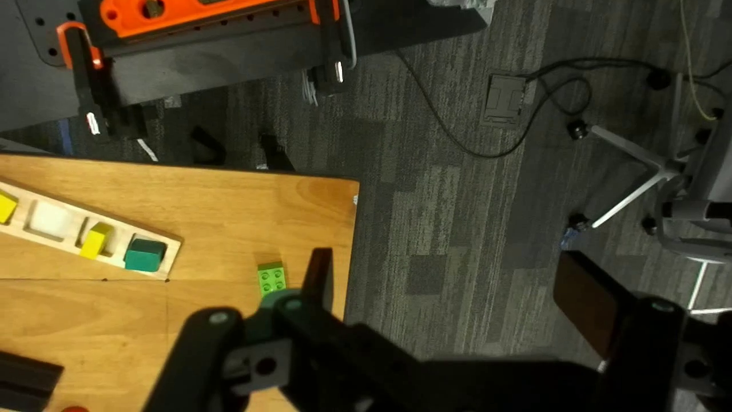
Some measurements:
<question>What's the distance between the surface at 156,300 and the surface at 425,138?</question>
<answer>Around 114.4 centimeters.</answer>
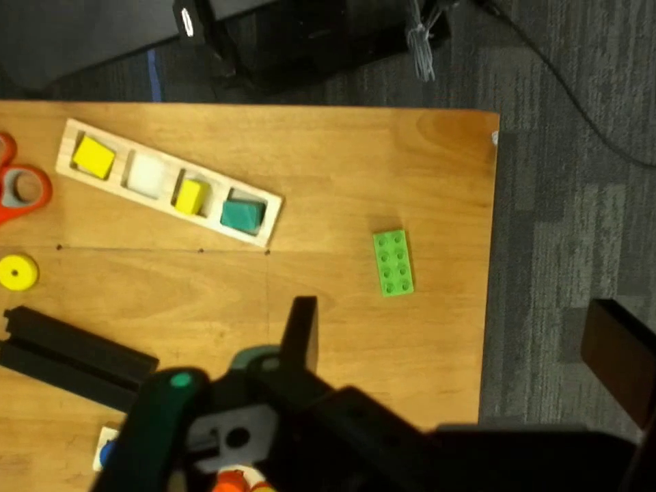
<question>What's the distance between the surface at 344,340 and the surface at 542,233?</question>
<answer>Around 104.7 centimeters.</answer>
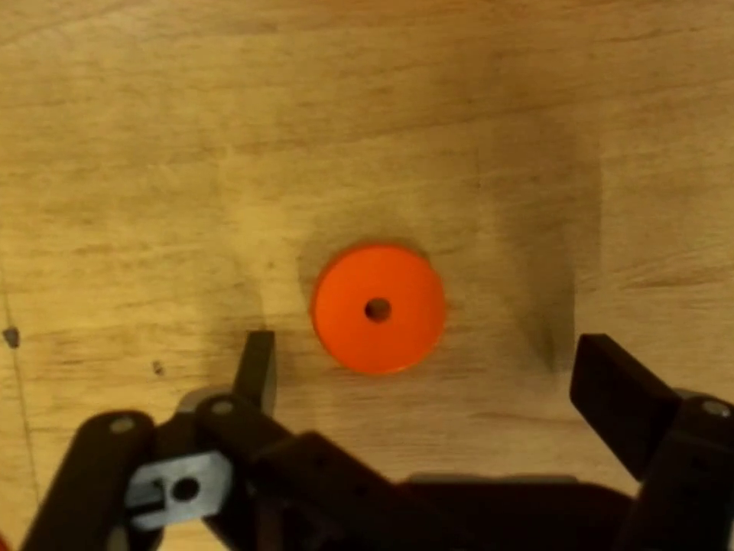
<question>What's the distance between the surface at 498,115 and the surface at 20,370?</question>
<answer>Around 15.4 centimeters.</answer>
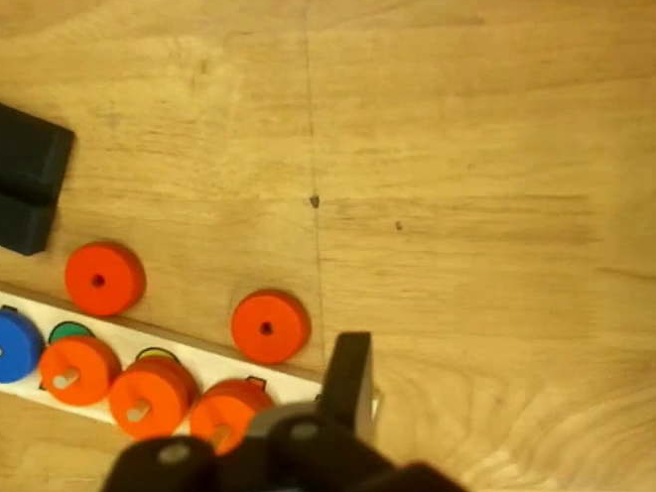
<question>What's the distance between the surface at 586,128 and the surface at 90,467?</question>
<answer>Around 31.7 centimeters.</answer>
